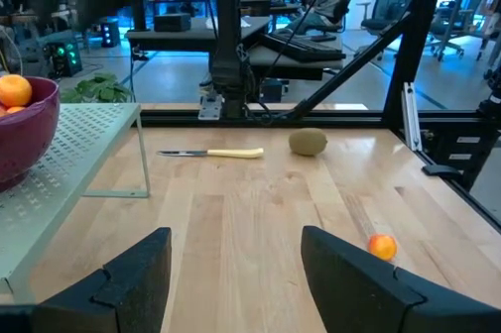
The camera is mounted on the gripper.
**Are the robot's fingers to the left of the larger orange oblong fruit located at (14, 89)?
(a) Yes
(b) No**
(b) No

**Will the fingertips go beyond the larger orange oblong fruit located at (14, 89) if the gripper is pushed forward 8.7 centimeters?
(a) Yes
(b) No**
(b) No

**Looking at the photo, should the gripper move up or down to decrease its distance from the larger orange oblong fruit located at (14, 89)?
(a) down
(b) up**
(b) up

